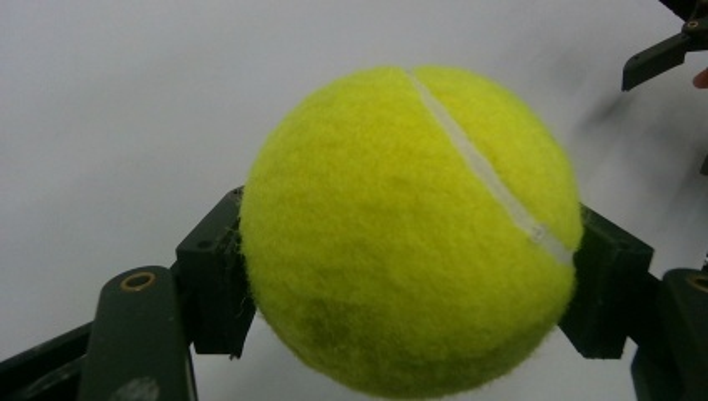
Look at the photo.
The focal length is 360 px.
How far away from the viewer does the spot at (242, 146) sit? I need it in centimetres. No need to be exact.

21 cm

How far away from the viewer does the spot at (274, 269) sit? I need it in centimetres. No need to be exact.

6 cm

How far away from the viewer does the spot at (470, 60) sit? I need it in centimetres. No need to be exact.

28 cm

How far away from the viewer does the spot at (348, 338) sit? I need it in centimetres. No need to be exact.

6 cm

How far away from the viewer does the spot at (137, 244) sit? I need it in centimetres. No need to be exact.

17 cm

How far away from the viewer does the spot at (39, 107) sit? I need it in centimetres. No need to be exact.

19 cm

